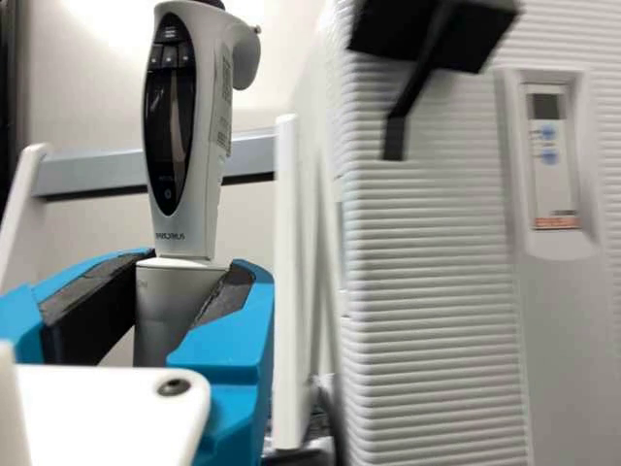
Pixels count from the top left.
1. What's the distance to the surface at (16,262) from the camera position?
Looks like 40.1 cm.
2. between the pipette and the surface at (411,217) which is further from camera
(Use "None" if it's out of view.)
The more distant is the surface at (411,217).
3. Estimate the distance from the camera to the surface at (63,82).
Roughly 114.8 cm from the viewpoint.
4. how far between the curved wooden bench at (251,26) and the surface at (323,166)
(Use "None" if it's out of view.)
None
